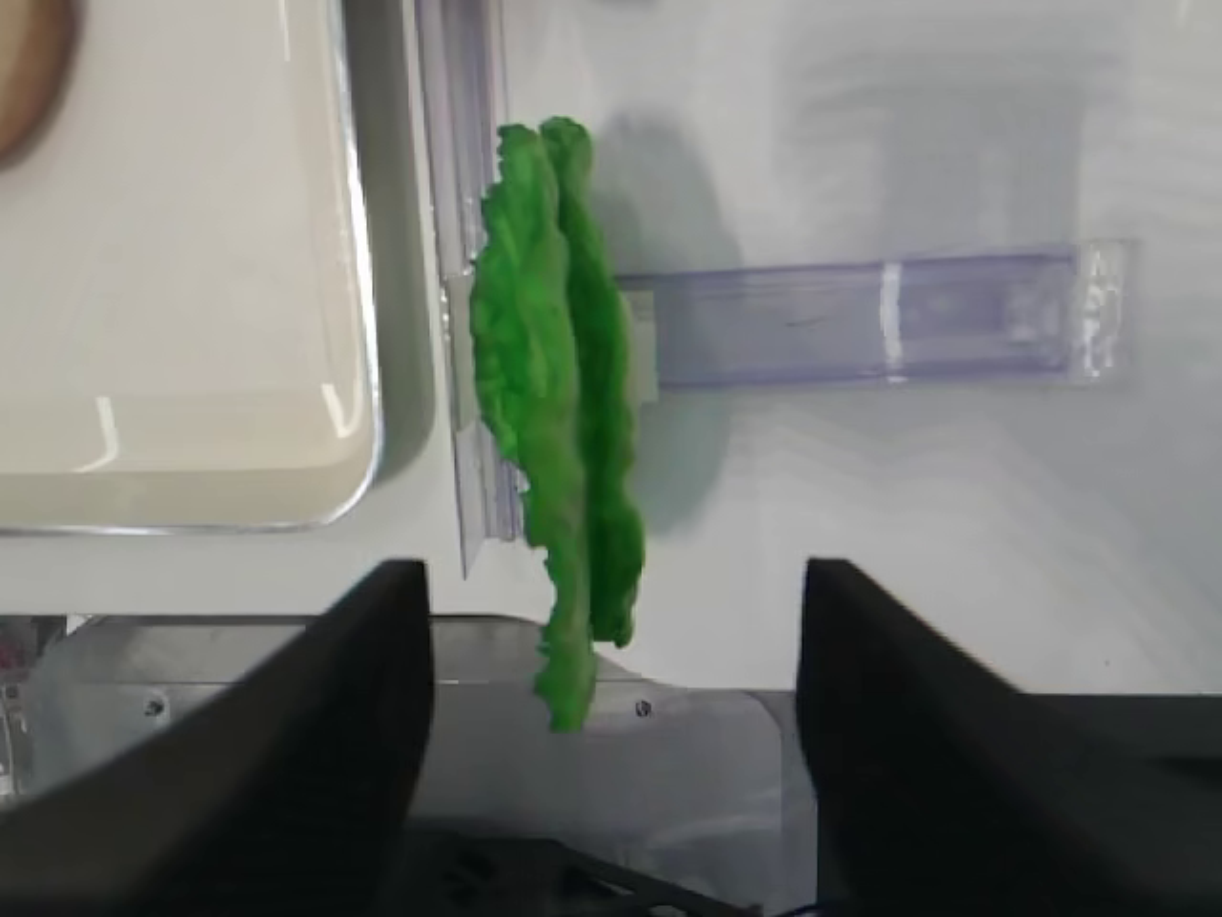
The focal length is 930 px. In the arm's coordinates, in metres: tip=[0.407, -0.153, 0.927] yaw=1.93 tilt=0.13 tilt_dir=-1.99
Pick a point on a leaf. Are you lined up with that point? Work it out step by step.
Leaf: pixel (560, 404)
Where the gripper would land: (636, 497)
Offset right in the picture ≈ -0.011 m
Offset up in the picture ≈ 0.021 m
Picture right, in the arm's axes = (cos(yaw), sin(yaw)) = (cos(1.93), sin(1.93)) = (-0.352, 0.936)
Picture up, in the arm's axes = (-sin(yaw), cos(yaw)) = (-0.936, -0.352)
Move = offset right × picture right + offset up × picture up = -0.011 × (-0.352, 0.936) + 0.021 × (-0.936, -0.352) = (-0.016, -0.018) m
New position = tip + move = (0.407, -0.153) + (-0.016, -0.018) = (0.391, -0.171) m
Distance to move = √((-0.016)² + (-0.018)²) = 0.024 m
Lined up (within 0.02 m)? 0.024 ≥ 0.02, so no
